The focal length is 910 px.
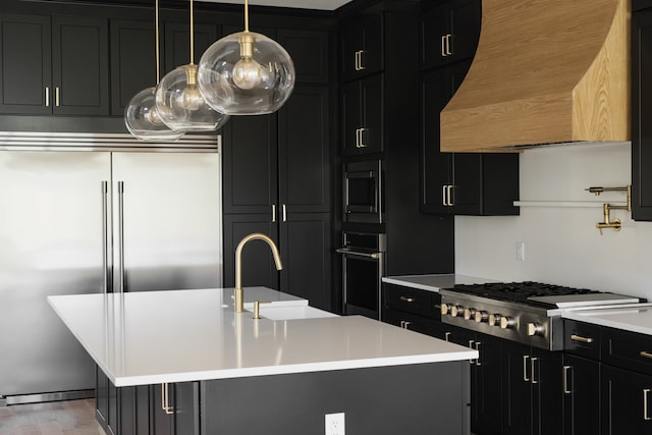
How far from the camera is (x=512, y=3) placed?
4.57 meters

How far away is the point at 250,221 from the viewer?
6.41 m

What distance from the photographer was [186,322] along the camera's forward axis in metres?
3.80

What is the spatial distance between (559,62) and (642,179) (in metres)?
0.65

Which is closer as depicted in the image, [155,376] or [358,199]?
[155,376]

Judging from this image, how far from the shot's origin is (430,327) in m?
5.35

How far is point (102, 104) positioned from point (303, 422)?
3740 mm

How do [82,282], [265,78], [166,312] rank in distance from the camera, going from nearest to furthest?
[265,78] → [166,312] → [82,282]

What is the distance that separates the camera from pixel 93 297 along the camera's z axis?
15.5ft

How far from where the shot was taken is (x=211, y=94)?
2678mm

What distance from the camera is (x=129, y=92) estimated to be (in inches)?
241

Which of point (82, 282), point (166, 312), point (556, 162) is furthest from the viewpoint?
point (82, 282)

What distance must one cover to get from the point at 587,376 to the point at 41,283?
363 centimetres

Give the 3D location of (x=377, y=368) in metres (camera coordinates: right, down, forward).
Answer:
(0.17, 0.49, 2.96)

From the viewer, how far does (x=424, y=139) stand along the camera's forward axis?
5863mm

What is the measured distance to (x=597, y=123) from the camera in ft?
13.1

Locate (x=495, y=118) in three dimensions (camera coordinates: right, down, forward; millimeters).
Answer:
(838, -488, 4480)

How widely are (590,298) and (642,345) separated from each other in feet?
2.45

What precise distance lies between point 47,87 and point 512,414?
11.8ft

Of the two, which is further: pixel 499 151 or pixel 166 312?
pixel 499 151

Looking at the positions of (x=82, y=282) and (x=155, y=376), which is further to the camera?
(x=82, y=282)

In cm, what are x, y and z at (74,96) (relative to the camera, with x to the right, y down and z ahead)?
(-166, -80, 600)

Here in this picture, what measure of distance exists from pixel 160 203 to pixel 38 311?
1.07 meters
